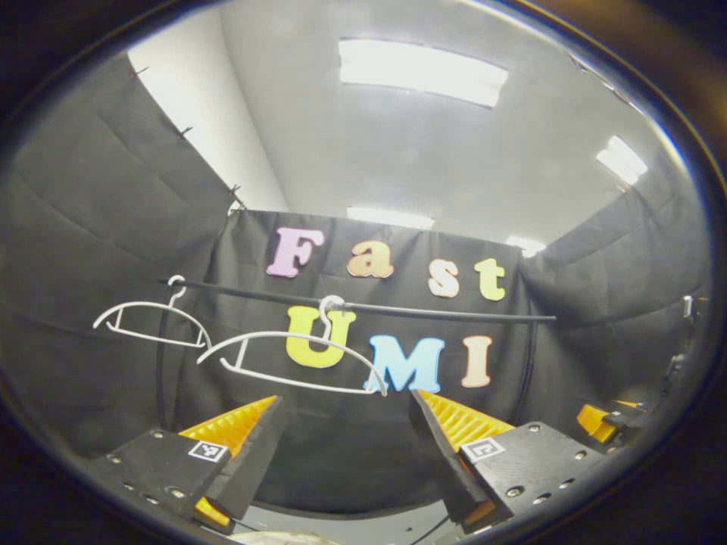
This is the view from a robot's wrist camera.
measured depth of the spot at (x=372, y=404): 922 mm
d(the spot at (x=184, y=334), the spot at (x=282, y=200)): 2495 mm
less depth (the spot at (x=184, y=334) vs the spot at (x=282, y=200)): the spot at (x=184, y=334)
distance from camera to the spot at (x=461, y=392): 984 mm
